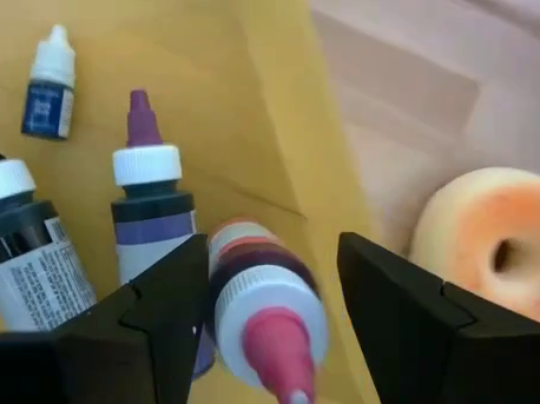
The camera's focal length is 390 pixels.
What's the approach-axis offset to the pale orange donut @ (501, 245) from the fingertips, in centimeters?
7.2cm

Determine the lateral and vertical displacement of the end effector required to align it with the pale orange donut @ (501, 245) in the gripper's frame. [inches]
4.5in right and 1.4in down

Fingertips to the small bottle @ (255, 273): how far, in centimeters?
2.0cm

